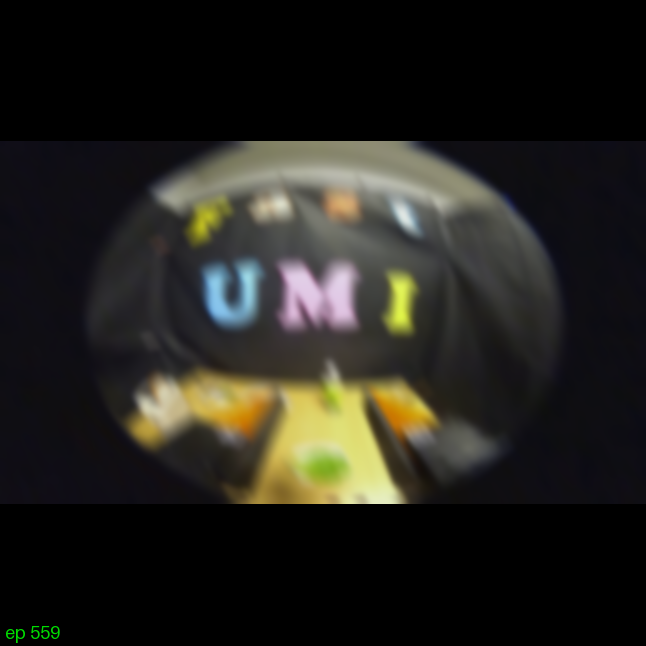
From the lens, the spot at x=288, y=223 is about 26 inches away.
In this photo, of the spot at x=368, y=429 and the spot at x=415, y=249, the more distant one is the spot at x=415, y=249.
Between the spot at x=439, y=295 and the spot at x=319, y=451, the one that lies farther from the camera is the spot at x=439, y=295.
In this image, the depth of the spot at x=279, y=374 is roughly 31 inches.
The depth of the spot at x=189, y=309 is 28 inches.
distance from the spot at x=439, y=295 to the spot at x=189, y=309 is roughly 56 inches
